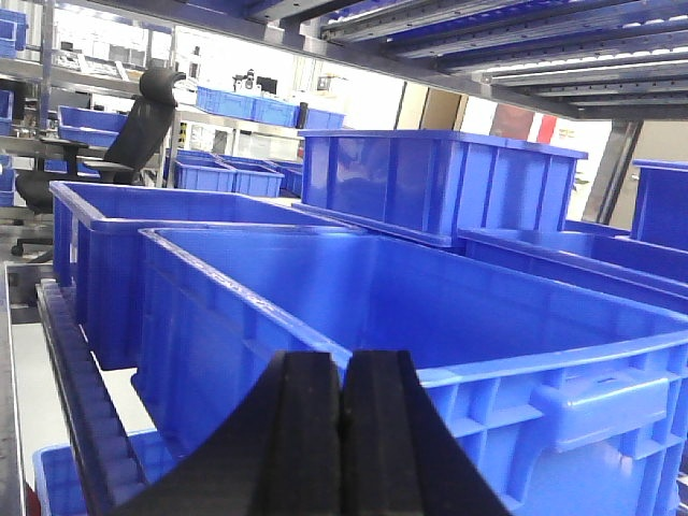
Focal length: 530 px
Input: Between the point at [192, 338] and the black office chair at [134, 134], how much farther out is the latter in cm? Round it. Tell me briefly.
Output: 219 cm farther.
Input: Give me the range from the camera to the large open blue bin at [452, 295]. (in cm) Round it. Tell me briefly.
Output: About 60 cm.
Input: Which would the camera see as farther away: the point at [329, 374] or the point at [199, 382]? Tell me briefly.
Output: The point at [199, 382] is deeper.
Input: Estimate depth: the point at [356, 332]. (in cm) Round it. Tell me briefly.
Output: Estimated at 72 cm.
